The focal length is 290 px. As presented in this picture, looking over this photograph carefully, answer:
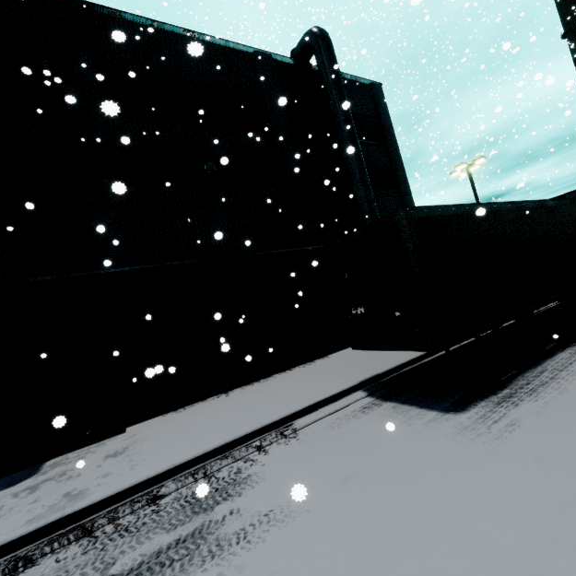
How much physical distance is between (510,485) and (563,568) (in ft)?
3.49

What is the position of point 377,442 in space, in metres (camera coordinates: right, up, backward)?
(1.55, -2.68, -5.13)

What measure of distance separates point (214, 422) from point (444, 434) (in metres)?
5.25

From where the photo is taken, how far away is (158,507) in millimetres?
4734

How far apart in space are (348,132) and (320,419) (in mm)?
12787

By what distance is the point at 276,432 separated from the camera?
252 inches

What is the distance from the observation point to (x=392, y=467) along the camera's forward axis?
4.33m

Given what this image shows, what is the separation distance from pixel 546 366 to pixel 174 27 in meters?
17.4

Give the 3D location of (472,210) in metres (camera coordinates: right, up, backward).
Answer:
(4.29, 1.80, -6.89)

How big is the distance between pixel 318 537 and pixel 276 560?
0.51 meters

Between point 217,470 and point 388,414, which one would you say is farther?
point 388,414

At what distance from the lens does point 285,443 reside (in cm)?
594

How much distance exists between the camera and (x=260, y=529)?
3705 mm

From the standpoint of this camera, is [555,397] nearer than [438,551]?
No

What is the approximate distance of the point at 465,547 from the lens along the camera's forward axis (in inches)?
112

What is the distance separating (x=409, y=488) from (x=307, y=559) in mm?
1545

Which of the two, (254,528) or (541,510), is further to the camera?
(254,528)

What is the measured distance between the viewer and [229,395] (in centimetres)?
992

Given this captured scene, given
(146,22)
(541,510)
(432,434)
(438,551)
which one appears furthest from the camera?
(146,22)

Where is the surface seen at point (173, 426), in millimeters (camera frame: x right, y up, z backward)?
(-3085, -3730, -7950)

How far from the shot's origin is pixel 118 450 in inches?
280

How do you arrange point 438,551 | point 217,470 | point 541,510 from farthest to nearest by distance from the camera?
1. point 217,470
2. point 541,510
3. point 438,551

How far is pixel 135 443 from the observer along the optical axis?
286 inches
